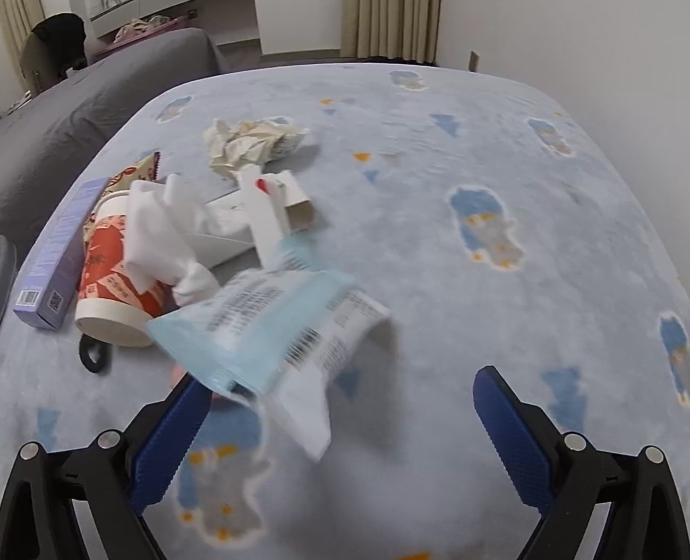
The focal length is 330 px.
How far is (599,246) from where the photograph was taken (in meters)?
0.218

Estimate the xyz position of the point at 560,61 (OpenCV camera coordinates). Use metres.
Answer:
(0.476, -0.487, 0.480)

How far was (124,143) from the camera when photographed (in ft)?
1.120

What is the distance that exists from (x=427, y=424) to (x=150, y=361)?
0.166 m

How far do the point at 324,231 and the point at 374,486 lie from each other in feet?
0.545

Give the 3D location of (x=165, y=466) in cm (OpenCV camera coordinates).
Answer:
(-5.0, 5.1, 6.9)

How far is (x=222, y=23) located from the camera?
5.999 ft

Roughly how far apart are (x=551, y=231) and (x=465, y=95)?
257 millimetres

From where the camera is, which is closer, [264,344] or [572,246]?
[264,344]

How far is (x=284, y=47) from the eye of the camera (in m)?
1.627

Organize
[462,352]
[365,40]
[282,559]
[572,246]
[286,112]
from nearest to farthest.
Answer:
[282,559], [462,352], [572,246], [286,112], [365,40]

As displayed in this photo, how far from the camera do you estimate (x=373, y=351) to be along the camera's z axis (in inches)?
6.96

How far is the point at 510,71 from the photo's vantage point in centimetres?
71.9

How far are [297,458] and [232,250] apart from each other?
0.130 m

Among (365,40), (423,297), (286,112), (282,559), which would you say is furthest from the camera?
(365,40)

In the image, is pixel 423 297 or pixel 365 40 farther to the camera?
pixel 365 40

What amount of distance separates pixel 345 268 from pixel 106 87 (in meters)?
0.836

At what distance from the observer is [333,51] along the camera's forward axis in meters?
1.630

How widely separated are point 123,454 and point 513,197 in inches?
11.83

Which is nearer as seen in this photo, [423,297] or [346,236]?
[423,297]

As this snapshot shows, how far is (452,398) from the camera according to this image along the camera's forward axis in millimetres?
159

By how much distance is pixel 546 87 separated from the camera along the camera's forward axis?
56.3cm

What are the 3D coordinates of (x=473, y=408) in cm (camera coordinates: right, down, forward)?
(6.8, 6.8, 15.5)
